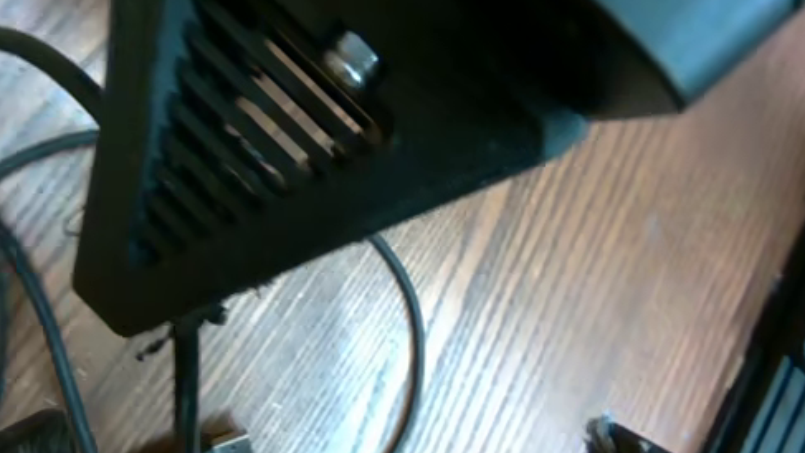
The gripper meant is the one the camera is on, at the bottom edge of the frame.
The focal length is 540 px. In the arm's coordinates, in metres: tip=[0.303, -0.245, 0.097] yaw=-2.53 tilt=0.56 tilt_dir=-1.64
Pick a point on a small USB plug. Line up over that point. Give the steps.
Small USB plug: at (228, 448)
Spot straight below the gripper: (225, 338)
Error right in the image ≈ 0.000 m
Error up in the image ≈ -0.038 m
Image right, in the arm's axes = (cos(yaw), sin(yaw)) = (cos(-2.53), sin(-2.53)) = (-0.819, -0.574)
Image up, in the arm's axes = (-sin(yaw), cos(yaw)) = (0.574, -0.819)
Move = error right × image right + error up × image up = 0.000 × (-0.819, -0.574) + (-0.038) × (0.574, -0.819) = (-0.022, 0.031) m
Target = tip + move = (0.303, -0.245) + (-0.022, 0.031) = (0.281, -0.214) m
Length of the move = √((-0.022)² + 0.031²) = 0.038 m
Lined up to begin with (within 0.02 m)? 0.038 ≥ 0.02, so no
